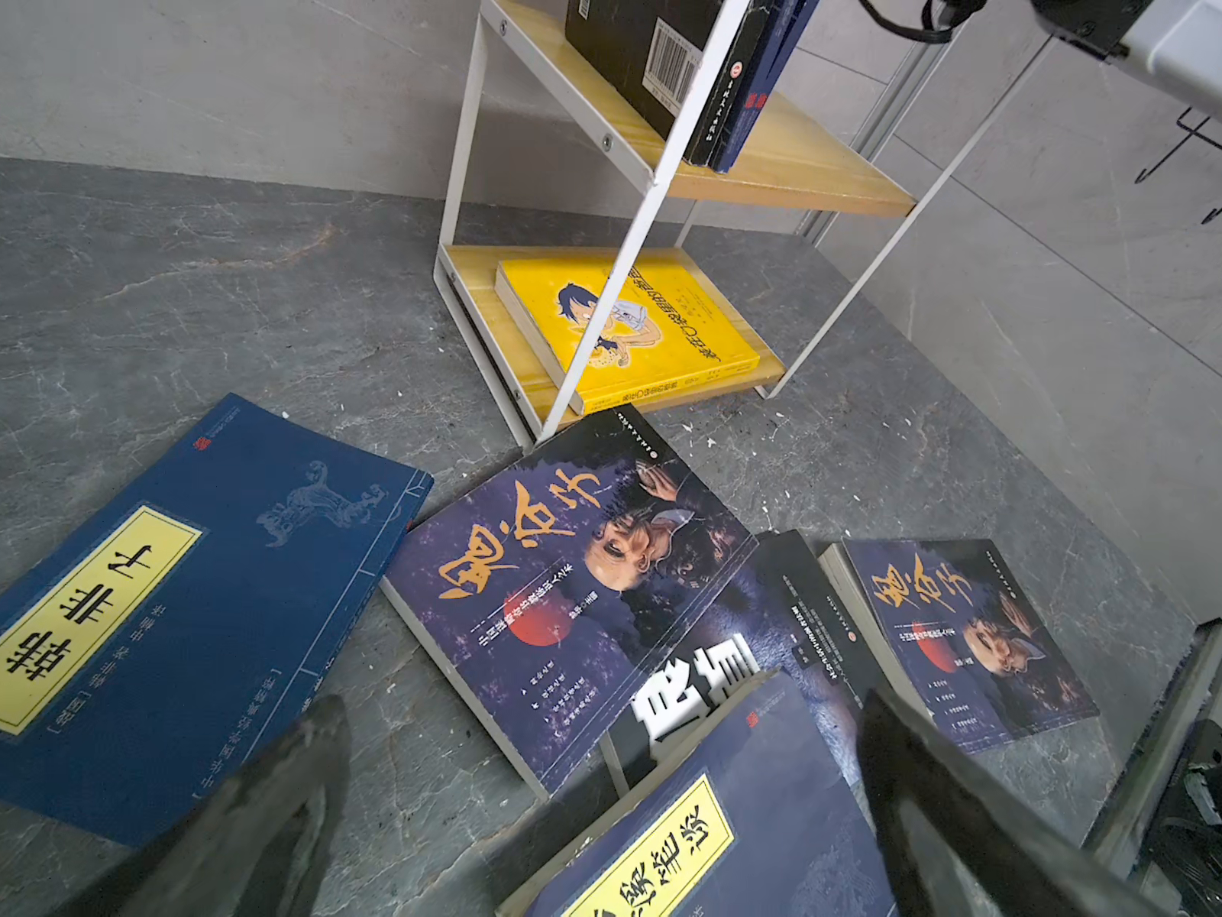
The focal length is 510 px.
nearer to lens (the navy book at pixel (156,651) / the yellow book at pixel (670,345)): The navy book.
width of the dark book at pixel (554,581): 14.5 cm.
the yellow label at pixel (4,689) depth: 20.1 cm.
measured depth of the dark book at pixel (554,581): 29.7 cm.
